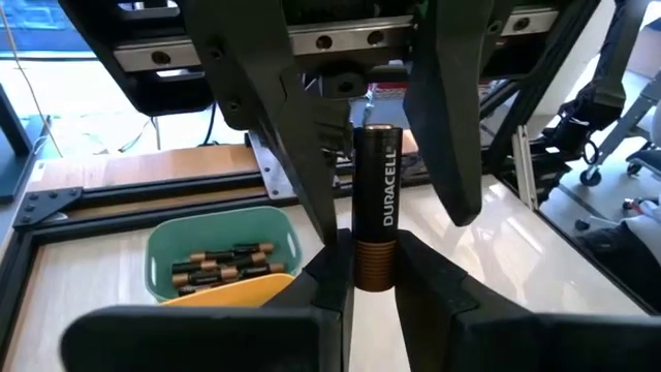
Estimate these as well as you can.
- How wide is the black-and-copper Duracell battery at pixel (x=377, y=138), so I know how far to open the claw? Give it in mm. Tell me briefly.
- roughly 13 mm
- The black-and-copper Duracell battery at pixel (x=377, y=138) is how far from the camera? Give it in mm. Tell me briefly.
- Depth: 89 mm.
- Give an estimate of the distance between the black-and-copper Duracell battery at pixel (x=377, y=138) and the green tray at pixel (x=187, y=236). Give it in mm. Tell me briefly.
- 357 mm
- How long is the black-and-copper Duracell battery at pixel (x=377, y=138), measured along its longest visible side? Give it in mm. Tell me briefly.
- close to 46 mm
